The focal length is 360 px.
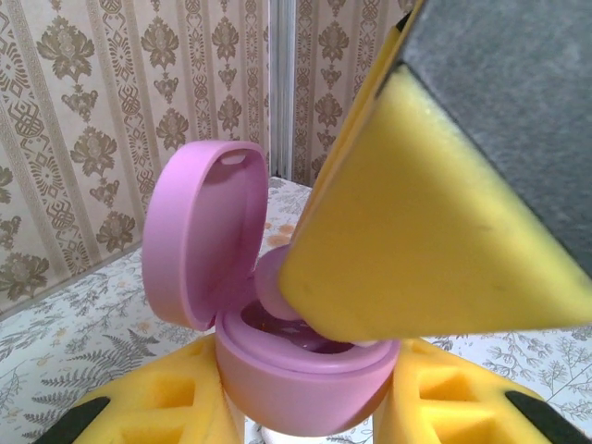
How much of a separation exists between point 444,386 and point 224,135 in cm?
71.7

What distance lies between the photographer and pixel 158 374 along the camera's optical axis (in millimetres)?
68

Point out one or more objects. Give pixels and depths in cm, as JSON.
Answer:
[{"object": "charging case", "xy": [306, 379], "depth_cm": 5.9}]

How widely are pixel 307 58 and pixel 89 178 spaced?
487 mm

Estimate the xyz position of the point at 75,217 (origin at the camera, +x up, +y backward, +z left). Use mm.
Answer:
(7, -527, 330)

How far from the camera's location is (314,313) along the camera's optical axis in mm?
58

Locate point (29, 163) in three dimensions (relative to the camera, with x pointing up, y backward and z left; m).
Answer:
(0.076, -0.456, 0.345)

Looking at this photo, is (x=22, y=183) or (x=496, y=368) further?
(x=22, y=183)

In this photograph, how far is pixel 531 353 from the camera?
432mm

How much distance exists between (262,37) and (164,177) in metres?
0.766

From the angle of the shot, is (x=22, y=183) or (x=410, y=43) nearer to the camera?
(x=410, y=43)

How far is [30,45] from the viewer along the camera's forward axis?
1.379ft

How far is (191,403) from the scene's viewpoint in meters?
0.068

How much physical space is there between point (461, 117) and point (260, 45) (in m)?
0.787

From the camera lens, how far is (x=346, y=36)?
27.11 inches

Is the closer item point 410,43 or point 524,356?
point 410,43

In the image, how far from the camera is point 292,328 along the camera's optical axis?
0.252ft

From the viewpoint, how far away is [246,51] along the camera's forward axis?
0.706m
